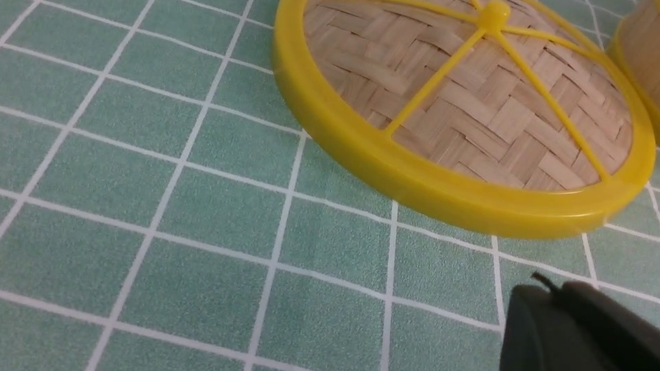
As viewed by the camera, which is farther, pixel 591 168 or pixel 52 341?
pixel 591 168

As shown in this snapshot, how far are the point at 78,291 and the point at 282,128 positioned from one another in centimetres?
12.1

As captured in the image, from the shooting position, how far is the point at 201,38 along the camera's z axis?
0.32m

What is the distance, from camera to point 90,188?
0.24 metres

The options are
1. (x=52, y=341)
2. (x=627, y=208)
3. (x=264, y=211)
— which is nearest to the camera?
(x=52, y=341)

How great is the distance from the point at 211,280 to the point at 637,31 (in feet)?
1.03

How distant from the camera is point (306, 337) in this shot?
0.22 m

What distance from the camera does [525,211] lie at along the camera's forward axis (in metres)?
0.28

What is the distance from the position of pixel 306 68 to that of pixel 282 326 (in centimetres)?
12.8

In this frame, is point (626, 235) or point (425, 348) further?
point (626, 235)

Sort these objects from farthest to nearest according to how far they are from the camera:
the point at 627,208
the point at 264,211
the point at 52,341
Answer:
the point at 627,208 → the point at 264,211 → the point at 52,341

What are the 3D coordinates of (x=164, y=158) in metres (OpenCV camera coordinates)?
(-0.069, -0.011, 0.257)

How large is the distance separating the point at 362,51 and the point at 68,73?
0.14 meters

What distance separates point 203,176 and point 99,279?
0.06 metres

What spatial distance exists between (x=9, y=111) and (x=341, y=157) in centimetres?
14.1

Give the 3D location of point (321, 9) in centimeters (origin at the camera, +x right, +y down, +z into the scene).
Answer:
(-0.4, -9.4, 32.7)

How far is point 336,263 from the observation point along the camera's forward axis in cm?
24.8

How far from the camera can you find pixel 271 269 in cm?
23.7

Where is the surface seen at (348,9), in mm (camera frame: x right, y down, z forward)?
(10, -94, 328)

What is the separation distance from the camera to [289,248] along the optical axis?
9.67 inches

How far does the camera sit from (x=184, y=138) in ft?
0.88

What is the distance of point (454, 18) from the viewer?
331 millimetres
